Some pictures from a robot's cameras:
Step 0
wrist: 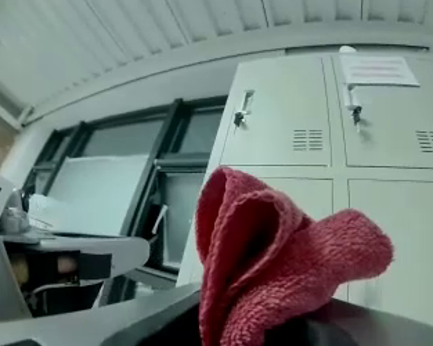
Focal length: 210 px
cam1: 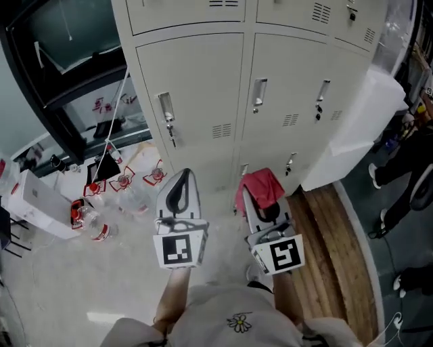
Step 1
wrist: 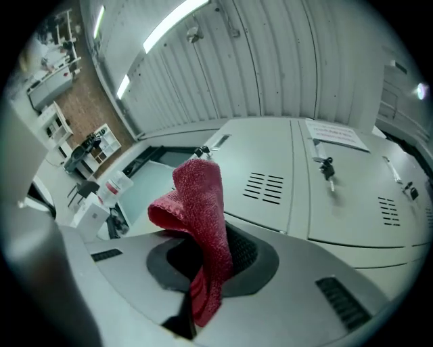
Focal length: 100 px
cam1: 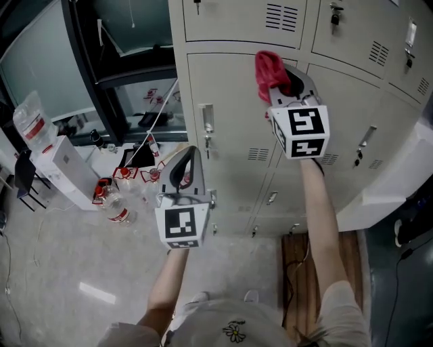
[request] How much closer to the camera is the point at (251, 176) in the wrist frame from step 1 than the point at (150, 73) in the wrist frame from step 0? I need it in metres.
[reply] 1.63 m.
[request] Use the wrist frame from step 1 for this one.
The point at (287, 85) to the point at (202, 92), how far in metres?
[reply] ~1.24 m.
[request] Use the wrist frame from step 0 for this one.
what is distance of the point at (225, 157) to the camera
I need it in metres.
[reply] ~0.52 m.
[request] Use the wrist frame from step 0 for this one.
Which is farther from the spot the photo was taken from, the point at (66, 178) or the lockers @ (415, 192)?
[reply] The point at (66, 178).
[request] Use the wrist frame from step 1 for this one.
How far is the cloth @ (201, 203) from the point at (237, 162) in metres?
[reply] ~0.20 m.
